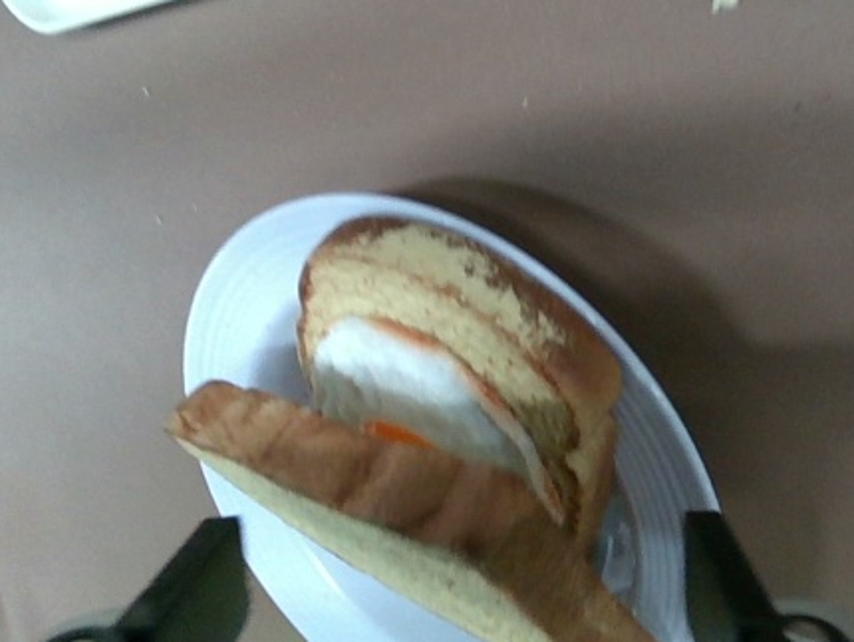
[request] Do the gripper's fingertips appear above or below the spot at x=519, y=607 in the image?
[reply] The gripper's fingertips appear above the spot at x=519, y=607 in the image.
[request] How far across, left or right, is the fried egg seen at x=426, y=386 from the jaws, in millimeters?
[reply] The left/right displacement of the fried egg seen at x=426, y=386 relative to the tool tip is 14mm left.
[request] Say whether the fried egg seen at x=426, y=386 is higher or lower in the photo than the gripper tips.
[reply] The fried egg seen at x=426, y=386 is higher in the photo.
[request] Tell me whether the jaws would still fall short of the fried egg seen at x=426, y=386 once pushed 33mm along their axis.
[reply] yes
